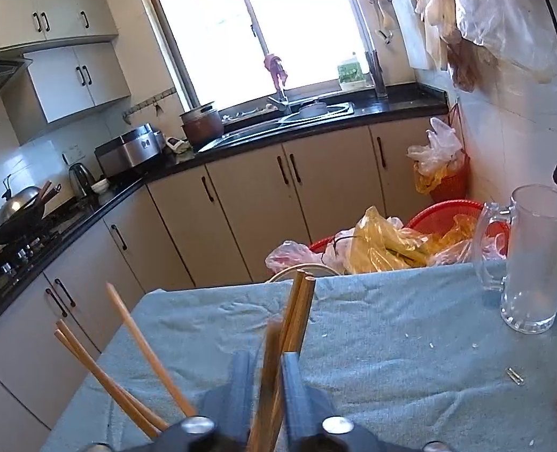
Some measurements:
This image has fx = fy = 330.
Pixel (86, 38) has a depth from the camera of 144.4 centimeters.
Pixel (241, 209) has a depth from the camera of 154.1 centimeters.
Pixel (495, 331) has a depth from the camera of 30.6 centimeters.
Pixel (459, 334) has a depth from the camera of 32.2 centimeters.
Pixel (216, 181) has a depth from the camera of 149.3 centimeters.
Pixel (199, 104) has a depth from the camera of 198.8 centimeters.
